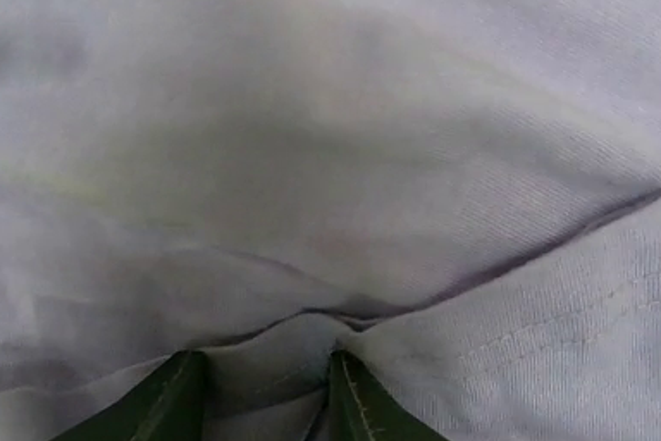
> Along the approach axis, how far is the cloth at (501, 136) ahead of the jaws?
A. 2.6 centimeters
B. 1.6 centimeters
B.
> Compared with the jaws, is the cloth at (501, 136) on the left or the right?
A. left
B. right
B.
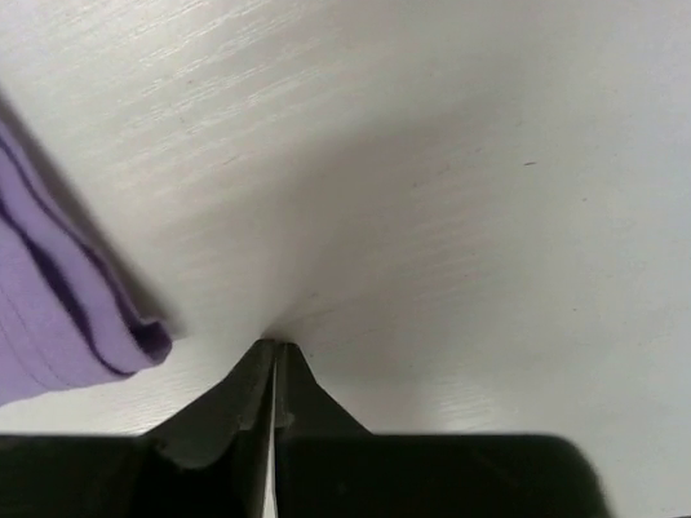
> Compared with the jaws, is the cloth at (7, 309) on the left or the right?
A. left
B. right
A.
